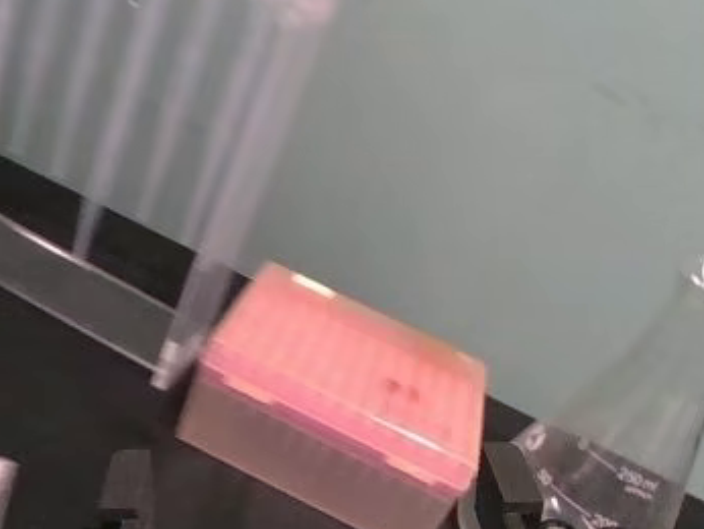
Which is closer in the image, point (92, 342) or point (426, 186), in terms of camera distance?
point (92, 342)

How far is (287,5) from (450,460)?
18.4 cm

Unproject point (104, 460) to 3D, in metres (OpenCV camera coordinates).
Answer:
(-0.098, 0.078, 0.312)

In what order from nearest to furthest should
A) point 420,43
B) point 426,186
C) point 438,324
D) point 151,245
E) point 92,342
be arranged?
point 92,342 → point 151,245 → point 420,43 → point 426,186 → point 438,324

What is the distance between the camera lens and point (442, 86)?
0.699 metres

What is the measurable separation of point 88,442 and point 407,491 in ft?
0.422

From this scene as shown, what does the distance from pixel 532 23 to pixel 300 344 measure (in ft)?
1.411

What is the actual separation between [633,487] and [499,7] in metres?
0.452

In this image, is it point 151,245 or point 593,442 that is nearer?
point 593,442

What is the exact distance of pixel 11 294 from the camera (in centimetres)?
37.1

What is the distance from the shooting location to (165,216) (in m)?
0.814

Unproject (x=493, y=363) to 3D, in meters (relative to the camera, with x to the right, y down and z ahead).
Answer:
(0.136, 0.096, 0.813)

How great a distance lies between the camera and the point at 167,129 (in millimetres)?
336

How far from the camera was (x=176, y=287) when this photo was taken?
436 mm

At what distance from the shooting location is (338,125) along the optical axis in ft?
2.405

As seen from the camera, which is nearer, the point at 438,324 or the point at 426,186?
the point at 426,186

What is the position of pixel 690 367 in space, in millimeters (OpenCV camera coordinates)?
(122, 37, 310)

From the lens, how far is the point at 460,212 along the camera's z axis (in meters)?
0.749

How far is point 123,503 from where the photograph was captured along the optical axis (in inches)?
5.80

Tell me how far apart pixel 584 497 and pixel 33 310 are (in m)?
0.252

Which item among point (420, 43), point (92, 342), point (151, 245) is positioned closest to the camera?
point (92, 342)

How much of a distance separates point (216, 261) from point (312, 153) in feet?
1.365

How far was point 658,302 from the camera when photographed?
0.749 meters
